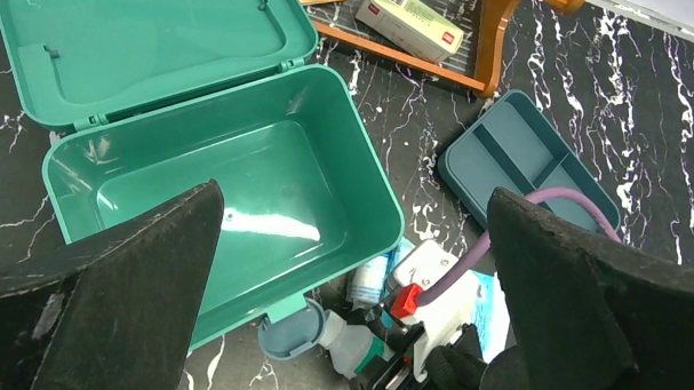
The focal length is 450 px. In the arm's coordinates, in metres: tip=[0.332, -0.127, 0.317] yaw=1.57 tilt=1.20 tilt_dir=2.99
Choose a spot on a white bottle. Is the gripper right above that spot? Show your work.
White bottle: at (351, 344)
Spot straight below the gripper: (244, 252)
Error right in the image ~ 0.093 m
Error up in the image ~ -0.078 m
Image right, in the arm's axes = (cos(yaw), sin(yaw)) = (cos(1.57), sin(1.57)) = (0.001, 1.000)
Image up, in the arm's axes = (-sin(yaw), cos(yaw)) = (-1.000, 0.001)
Move = error right * image right + error up * image up = 0.093 * (0.001, 1.000) + (-0.078) * (-1.000, 0.001) = (0.078, 0.093) m
Target = tip + move = (0.332, -0.127) + (0.078, 0.093) = (0.410, -0.034) m
Length of the move = sqrt(0.078**2 + 0.093**2) = 0.121 m
Lined up (within 0.02 m)? 0.121 >= 0.02, so no
